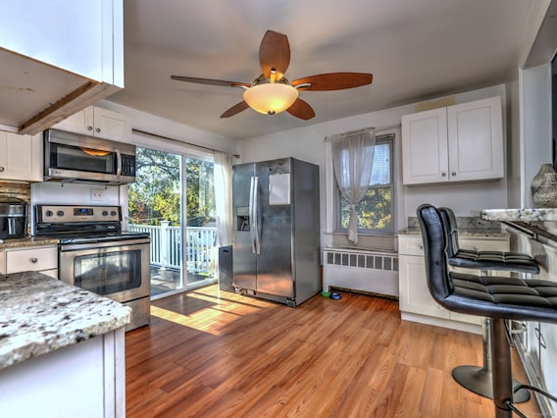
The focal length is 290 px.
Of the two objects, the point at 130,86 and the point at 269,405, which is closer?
the point at 269,405

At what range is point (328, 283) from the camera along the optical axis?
3.79 m

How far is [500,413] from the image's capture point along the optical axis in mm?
1055

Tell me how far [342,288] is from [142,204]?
273 centimetres

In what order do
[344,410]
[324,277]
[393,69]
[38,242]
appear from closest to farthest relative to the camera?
[344,410], [38,242], [393,69], [324,277]

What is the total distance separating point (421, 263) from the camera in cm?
273

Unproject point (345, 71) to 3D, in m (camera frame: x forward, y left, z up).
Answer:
(2.57, -0.59, 1.22)

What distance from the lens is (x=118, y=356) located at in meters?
0.52

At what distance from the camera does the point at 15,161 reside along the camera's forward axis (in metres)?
2.19

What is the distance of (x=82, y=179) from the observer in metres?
2.49

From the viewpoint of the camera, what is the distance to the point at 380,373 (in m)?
1.96

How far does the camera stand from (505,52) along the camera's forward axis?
2354 mm

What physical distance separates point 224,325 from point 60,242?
1550mm

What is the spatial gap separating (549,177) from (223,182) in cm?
347

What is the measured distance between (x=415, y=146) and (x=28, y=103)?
3.10 metres

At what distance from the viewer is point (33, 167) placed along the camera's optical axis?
2292 mm

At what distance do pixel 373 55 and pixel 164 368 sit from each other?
284 cm

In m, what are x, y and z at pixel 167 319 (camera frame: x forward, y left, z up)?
(2.84, 1.13, -1.11)

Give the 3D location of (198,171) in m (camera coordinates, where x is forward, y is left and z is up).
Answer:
(4.13, 1.17, 0.55)

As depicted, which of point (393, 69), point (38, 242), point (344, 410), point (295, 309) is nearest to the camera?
point (344, 410)

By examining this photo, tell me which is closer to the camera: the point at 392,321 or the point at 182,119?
the point at 392,321

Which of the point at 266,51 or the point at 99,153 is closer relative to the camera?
the point at 266,51

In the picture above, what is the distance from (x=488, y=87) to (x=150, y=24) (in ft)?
10.4
